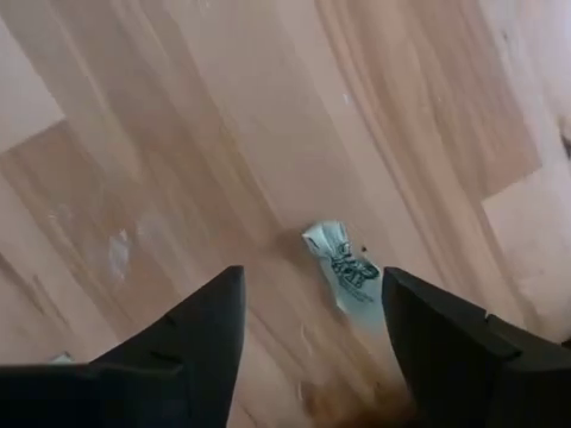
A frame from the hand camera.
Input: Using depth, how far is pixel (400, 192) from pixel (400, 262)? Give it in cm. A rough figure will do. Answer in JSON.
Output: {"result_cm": 3}
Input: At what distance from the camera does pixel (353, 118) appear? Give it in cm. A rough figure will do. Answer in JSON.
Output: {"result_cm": 15}
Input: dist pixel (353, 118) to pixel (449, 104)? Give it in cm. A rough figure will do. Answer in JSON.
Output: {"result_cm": 4}
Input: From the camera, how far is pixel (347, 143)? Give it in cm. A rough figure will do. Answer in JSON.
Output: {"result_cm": 16}
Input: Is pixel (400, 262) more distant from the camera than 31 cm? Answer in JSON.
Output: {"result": false}
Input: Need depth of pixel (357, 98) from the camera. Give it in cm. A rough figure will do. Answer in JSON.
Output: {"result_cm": 15}
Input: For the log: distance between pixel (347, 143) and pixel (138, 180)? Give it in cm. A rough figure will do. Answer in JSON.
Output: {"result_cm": 8}
